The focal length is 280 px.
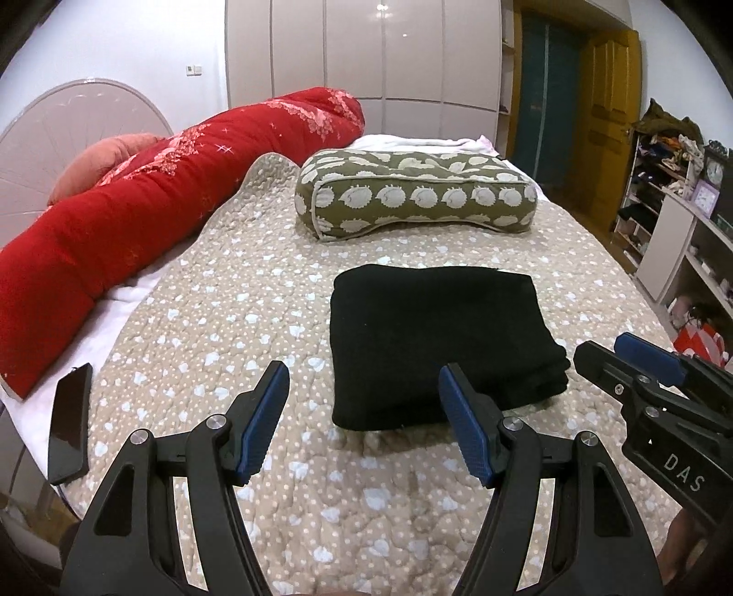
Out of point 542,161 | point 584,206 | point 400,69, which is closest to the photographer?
point 400,69

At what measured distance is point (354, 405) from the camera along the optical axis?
169mm

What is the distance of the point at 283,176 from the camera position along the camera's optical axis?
1.948ft

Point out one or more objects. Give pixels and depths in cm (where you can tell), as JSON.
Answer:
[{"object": "black phone", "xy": [69, 422]}, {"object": "beige quilted bed", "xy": [238, 321], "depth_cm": 29.5}, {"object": "black pants", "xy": [435, 339], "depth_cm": 21.1}, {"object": "long red bolster", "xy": [138, 202], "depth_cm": 32.1}, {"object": "green hedgehog-print pillow", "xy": [412, 197], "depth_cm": 39.6}]

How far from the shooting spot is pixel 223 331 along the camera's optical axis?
0.281 m

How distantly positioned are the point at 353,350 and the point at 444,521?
0.141 meters

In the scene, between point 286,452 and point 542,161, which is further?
point 542,161

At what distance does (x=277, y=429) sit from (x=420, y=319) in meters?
0.146

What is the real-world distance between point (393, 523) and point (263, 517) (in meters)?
0.089

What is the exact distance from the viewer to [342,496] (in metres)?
0.160

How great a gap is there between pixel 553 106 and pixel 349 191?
133.39 inches

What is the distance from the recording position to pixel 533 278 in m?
0.349

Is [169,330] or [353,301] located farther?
[169,330]

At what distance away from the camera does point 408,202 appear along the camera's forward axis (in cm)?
39.9

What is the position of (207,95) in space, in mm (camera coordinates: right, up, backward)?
(-1189, 1562, -1498)

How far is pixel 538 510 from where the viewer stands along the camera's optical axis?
0.439ft

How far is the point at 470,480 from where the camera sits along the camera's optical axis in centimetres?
16.5

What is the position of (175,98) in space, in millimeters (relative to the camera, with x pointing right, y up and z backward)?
(-1221, 1308, -1174)
